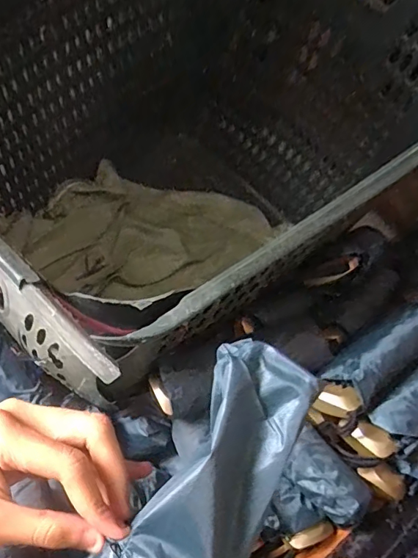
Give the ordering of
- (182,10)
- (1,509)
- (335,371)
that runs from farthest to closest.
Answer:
(182,10) > (335,371) > (1,509)

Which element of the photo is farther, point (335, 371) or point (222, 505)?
point (335, 371)

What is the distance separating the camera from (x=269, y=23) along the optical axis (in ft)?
2.48

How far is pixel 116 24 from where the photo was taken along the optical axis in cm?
68.0

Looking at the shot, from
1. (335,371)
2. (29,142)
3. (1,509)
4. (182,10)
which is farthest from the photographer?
(182,10)

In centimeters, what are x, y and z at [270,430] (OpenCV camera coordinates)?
(2.6, 6.9, 20.8)

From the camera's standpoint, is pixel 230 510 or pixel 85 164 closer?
pixel 230 510

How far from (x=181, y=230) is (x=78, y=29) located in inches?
11.08

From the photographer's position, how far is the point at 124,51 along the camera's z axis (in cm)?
71.4

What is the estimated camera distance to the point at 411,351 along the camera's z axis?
1.619 feet

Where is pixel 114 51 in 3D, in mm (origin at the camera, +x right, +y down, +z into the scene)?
(-137, -277, 704)

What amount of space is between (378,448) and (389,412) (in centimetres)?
3.4

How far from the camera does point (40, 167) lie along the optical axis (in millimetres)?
684

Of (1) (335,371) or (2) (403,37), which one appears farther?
(2) (403,37)

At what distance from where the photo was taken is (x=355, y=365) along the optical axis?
0.46 m

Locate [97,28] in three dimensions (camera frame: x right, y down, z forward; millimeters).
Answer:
(-149, -286, 658)

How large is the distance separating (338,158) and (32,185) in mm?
423

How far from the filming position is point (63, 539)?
0.625 feet

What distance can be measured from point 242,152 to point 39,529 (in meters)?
0.73

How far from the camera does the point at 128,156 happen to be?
822mm

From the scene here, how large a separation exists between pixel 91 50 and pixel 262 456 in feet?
2.01

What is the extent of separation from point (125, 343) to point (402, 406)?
0.27 meters

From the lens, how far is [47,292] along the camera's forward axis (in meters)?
0.34
